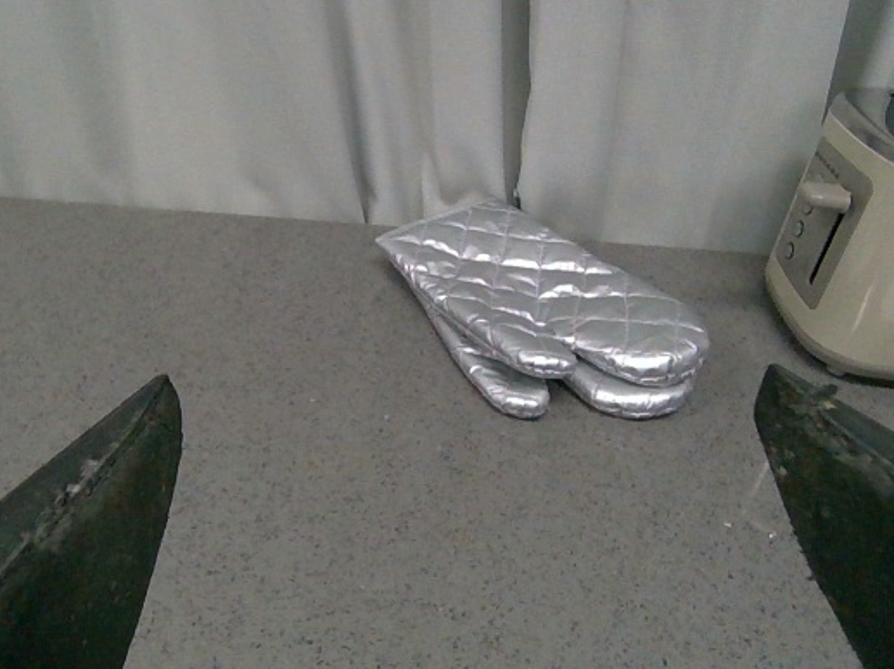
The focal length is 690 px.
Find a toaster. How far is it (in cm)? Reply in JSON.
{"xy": [858, 258], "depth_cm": 48.6}
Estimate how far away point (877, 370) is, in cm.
51.3
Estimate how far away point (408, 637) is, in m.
0.356
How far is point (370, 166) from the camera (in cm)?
68.7
